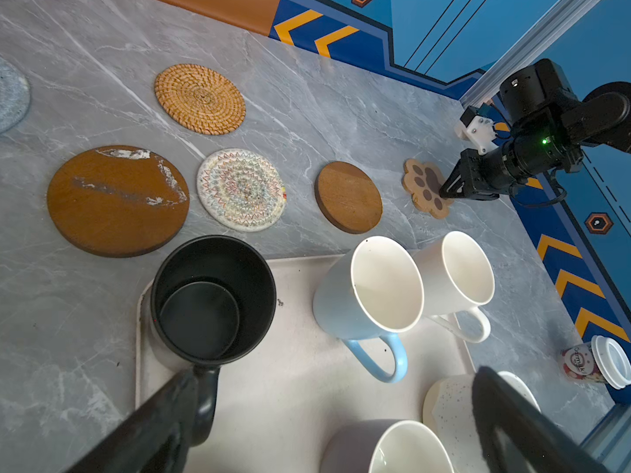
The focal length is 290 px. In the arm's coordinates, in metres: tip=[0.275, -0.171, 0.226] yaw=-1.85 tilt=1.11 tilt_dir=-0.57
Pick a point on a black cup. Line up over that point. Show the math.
Black cup: at (213, 294)
Spot straight below the gripper: (208, 408)
Offset right in the image ≈ -0.016 m
Offset up in the image ≈ 0.087 m
Image right, in the arm's axes = (cos(yaw), sin(yaw)) = (cos(-1.85), sin(-1.85)) = (-0.276, -0.961)
Image up, in the arm's axes = (-sin(yaw), cos(yaw)) = (0.961, -0.276)
Move = offset right × image right + offset up × image up = -0.016 × (-0.276, -0.961) + 0.087 × (0.961, -0.276) = (0.088, -0.009) m
Goal = tip + move = (0.275, -0.171) + (0.088, -0.009) = (0.363, -0.180) m
Length of the move = √(0.088² + (-0.009)²) = 0.088 m
Lined up already (within 0.02 m)? 0.088 ≥ 0.02, so no
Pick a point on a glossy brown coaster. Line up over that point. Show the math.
Glossy brown coaster: at (116, 192)
Spot straight below the gripper: (208, 408)
Offset right in the image ≈ -0.118 m
Offset up in the image ≈ 0.163 m
Image right, in the arm's axes = (cos(yaw), sin(yaw)) = (cos(-1.85), sin(-1.85)) = (-0.276, -0.961)
Image up, in the arm's axes = (-sin(yaw), cos(yaw)) = (0.961, -0.276)
Move = offset right × image right + offset up × image up = -0.118 × (-0.276, -0.961) + 0.163 × (0.961, -0.276) = (0.189, 0.068) m
Goal = tip + move = (0.275, -0.171) + (0.189, 0.068) = (0.464, -0.103) m
Length of the move = √(0.189² + 0.068²) = 0.201 m
Lined up already (within 0.02 m)? 0.201 ≥ 0.02, so no
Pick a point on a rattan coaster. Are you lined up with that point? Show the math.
Rattan coaster: at (198, 97)
Spot straight below the gripper: (208, 408)
Offset right in the image ≈ -0.080 m
Offset up in the image ≈ 0.320 m
Image right, in the arm's axes = (cos(yaw), sin(yaw)) = (cos(-1.85), sin(-1.85)) = (-0.276, -0.961)
Image up, in the arm's axes = (-sin(yaw), cos(yaw)) = (0.961, -0.276)
Move = offset right × image right + offset up × image up = -0.080 × (-0.276, -0.961) + 0.320 × (0.961, -0.276) = (0.330, -0.011) m
Goal = tip + move = (0.275, -0.171) + (0.330, -0.011) = (0.605, -0.182) m
Length of the move = √(0.330² + (-0.011)²) = 0.330 m
Lined up (within 0.02 m)? 0.330 ≥ 0.02, so no
